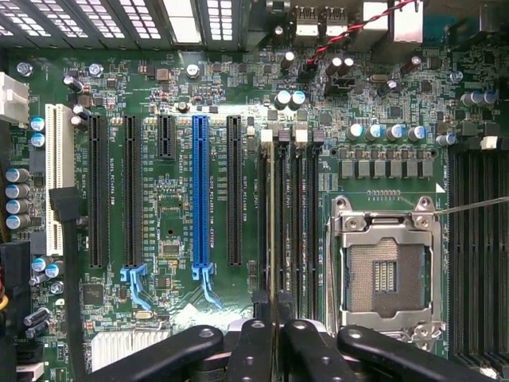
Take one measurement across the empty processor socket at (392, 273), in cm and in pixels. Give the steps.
Physical size ≈ 7.1 cm
Edge pixels: (333, 273), (441, 273)
Apparent size = 441 - 333 = 108 px
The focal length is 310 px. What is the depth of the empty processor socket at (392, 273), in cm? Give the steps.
Depth = focal length · physical size / apparent size = 310 · 7.1 / 108 = 20.4 cm
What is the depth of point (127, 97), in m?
0.191
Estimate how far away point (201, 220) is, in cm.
18.7
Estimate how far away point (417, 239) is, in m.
0.197
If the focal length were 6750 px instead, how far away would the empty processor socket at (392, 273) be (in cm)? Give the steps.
Depth = focal length · physical size / apparent size = 6750 · 7.1 / 108 = 443.8 cm
